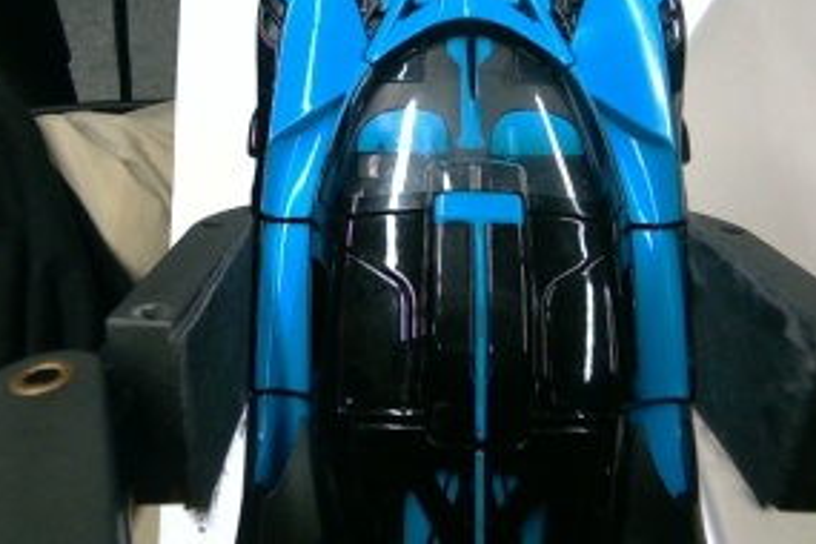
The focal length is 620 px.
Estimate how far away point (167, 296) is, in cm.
6.8
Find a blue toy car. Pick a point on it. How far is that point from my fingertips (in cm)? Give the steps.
Where the fingertips would meet: at (449, 236), depth ≈ 11.2 cm
Blue toy car: at (470, 141), depth ≈ 8.2 cm
Forward = object depth − fingertip depth = 8.2 − 11.2 = -3.0 cm
Right of the fingertips ≈ 0.0 cm
Down from the fingertips ≈ -1.4 cm
Total distance = √(forward² + right² + down²) = √((-3.0)² + 0.0² + (-1.4)²) = 3.3 cm
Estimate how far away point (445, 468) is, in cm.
7.3
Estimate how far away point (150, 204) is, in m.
0.355
